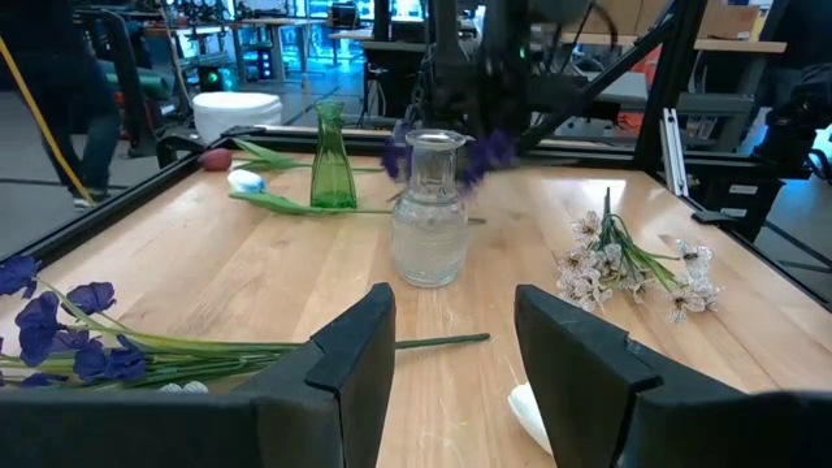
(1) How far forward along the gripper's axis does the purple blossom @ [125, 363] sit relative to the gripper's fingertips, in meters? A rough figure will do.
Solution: Depth-wise, along the approach, the purple blossom @ [125, 363] lies in front of the fingers by 0.10 m.
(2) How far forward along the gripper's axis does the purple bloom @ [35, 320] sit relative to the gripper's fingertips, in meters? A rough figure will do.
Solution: Depth-wise, along the approach, the purple bloom @ [35, 320] lies in front of the fingers by 0.09 m.
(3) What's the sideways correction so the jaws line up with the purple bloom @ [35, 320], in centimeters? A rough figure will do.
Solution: The side-to-side move that centers the gripper on the purple bloom @ [35, 320] is 21 cm left.
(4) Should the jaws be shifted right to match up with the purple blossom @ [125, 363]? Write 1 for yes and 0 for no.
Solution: 0
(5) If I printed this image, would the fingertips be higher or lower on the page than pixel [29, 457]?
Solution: In the image, the fingertips appear higher than pixel [29, 457].
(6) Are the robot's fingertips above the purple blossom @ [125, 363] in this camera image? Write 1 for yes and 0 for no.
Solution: 1.
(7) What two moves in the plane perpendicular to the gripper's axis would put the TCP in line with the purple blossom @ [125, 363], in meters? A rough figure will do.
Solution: The in-plane displacement from the gripper axis to the purple blossom @ [125, 363] amounts to 0.18 m left and 0.09 m down.
